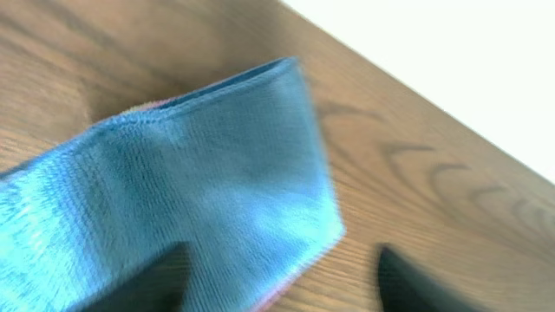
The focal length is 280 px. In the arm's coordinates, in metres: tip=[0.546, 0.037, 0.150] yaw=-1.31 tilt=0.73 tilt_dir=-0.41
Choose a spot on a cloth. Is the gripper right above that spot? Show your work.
Cloth: pixel (226, 194)
Where the gripper would land: (226, 232)
Offset right in the image ≈ -0.001 m
Offset up in the image ≈ 0.019 m
Image right, in the arm's axes = (cos(yaw), sin(yaw)) = (cos(-1.31), sin(-1.31)) = (0.258, -0.966)
Image up, in the arm's axes = (-sin(yaw), cos(yaw)) = (0.966, 0.258)
Move = offset right × image right + offset up × image up = -0.001 × (0.258, -0.966) + 0.019 × (0.966, 0.258) = (0.018, 0.006) m
New position = tip + move = (0.546, 0.037) + (0.018, 0.006) = (0.564, 0.043) m
Length of the move = √(0.018² + 0.006²) = 0.019 m
Lined up (within 0.02 m)? 0.019 < 0.02, so yes
